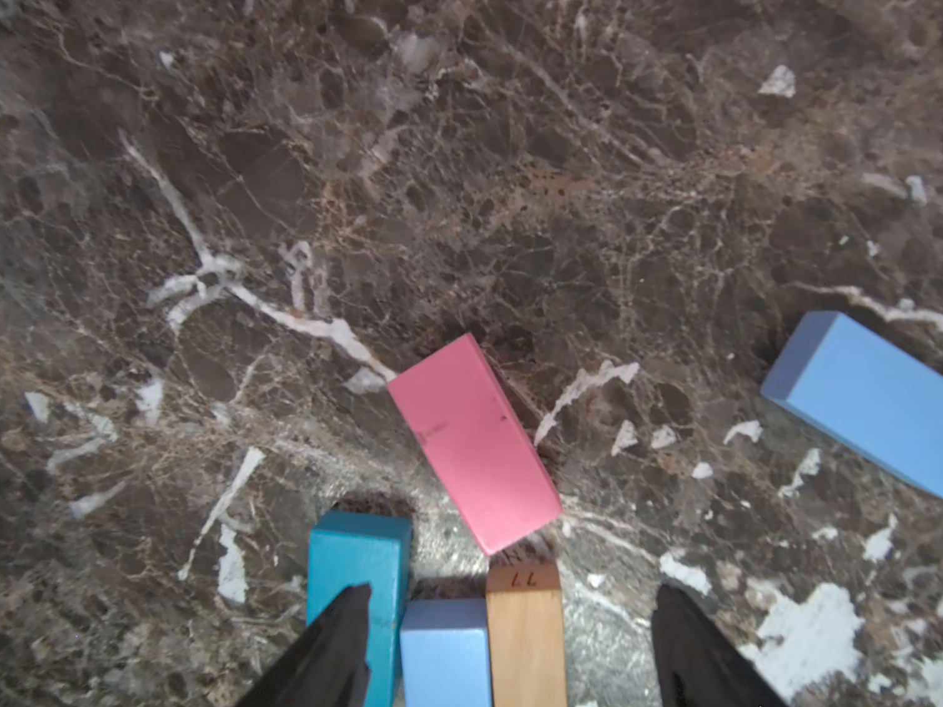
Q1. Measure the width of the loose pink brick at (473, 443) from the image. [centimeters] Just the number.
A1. 3.0

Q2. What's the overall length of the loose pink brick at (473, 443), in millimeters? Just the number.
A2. 60

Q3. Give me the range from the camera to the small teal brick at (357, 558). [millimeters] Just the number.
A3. 134

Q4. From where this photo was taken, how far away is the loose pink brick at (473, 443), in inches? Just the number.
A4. 5.0

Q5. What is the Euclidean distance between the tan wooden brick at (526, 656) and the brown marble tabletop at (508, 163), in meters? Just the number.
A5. 0.148

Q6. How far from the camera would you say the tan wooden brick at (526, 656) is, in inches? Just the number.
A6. 5.4

